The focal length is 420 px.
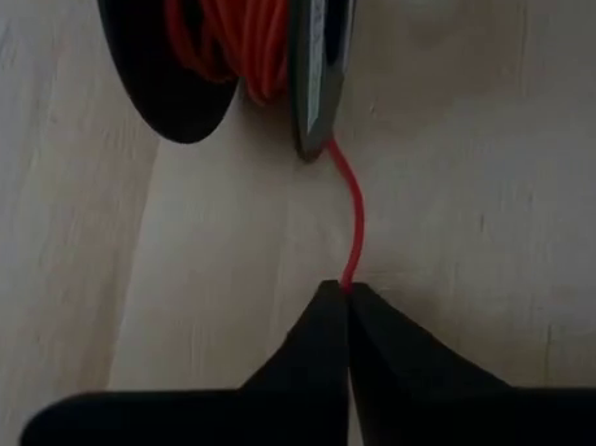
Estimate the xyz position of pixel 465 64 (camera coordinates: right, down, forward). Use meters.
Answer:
(0.044, -0.041, 0.108)

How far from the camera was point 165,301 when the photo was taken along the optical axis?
0.112 m

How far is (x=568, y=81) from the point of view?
103mm

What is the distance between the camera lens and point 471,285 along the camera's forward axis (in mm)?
99

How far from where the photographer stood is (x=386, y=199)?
0.348ft

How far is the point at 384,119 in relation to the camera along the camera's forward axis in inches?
4.32

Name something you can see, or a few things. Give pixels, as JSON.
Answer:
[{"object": "single red cord", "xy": [359, 227]}]

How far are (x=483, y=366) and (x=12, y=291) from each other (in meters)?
0.129

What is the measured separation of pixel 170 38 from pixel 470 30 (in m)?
0.076

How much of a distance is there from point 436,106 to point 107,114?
0.094 m

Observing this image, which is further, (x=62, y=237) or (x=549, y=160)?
(x=62, y=237)

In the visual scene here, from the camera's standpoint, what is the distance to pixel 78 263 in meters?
0.119

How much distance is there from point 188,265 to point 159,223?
1.5 centimetres

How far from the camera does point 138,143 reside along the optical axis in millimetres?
122

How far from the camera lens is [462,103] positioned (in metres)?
0.107

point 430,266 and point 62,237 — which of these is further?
point 62,237

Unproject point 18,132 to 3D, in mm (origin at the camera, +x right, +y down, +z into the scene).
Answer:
(-85, -28, 130)
